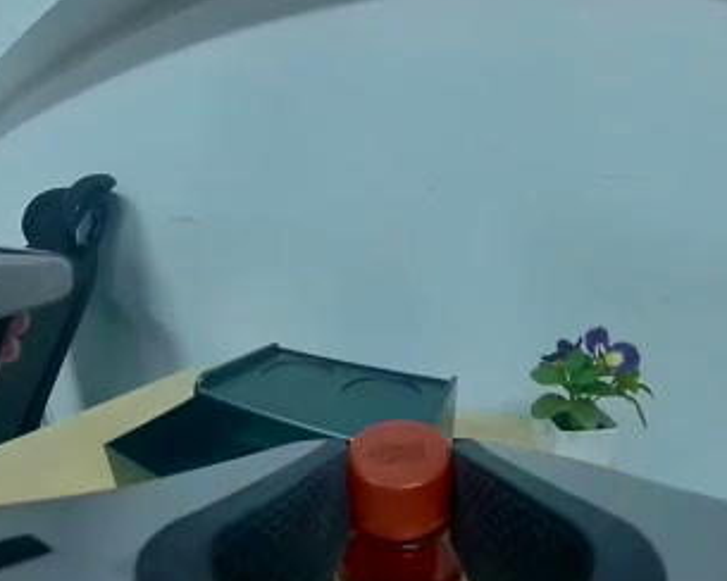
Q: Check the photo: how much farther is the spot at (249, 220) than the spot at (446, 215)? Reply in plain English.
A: 12.3 centimeters.
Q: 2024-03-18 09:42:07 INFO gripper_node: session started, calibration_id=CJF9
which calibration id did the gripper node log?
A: The calibration id logged is CJF9.
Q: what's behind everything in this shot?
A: a plain pale blue wall
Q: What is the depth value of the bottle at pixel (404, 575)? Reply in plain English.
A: It's 10.4 centimeters away.
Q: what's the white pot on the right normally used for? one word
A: Planting
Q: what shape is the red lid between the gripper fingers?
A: It's a short round cylinder.
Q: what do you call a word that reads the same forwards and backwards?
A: a palindrome
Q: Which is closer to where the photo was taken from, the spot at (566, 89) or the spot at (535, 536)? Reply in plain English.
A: That would be the spot at (535, 536).
